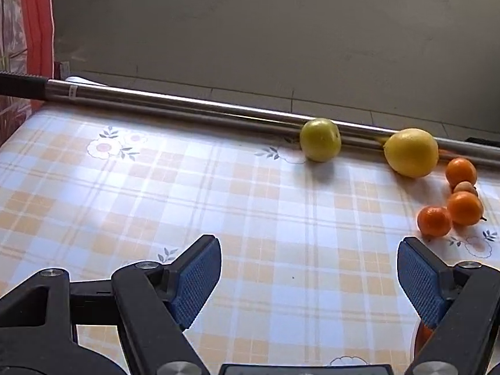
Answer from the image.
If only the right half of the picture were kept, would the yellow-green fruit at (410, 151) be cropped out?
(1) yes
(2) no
(2) no

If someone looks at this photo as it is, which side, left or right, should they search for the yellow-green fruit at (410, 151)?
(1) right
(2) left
(1) right

